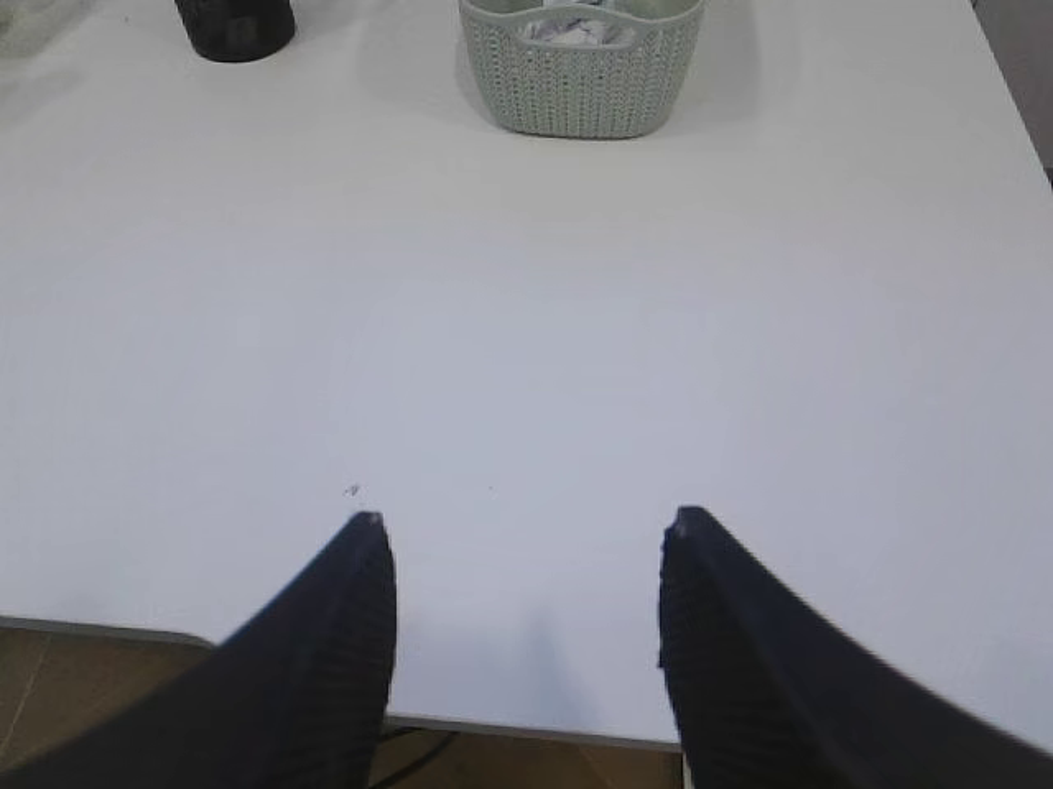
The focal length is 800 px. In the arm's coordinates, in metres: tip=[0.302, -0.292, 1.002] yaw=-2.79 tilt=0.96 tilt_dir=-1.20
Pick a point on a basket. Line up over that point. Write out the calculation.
Basket: at (579, 74)
Spot straight below the gripper: (527, 726)
Error right in the picture ≈ 0.037 m
Error up in the picture ≈ 0.356 m
Picture right, in the arm's axes = (cos(yaw), sin(yaw)) = (cos(-2.79), sin(-2.79)) = (-0.939, -0.344)
Picture up, in the arm's axes = (-sin(yaw), cos(yaw)) = (0.344, -0.939)
Move = error right · picture right + error up · picture up = 0.037 · (-0.939, -0.344) + 0.356 · (0.344, -0.939) = (0.088, -0.347) m
New position = tip + move = (0.302, -0.292) + (0.088, -0.347) = (0.390, -0.639) m
Distance to move = √(0.088² + (-0.347)²) = 0.358 m
Lined up to begin with (within 0.02 m)? 0.358 ≥ 0.02, so no
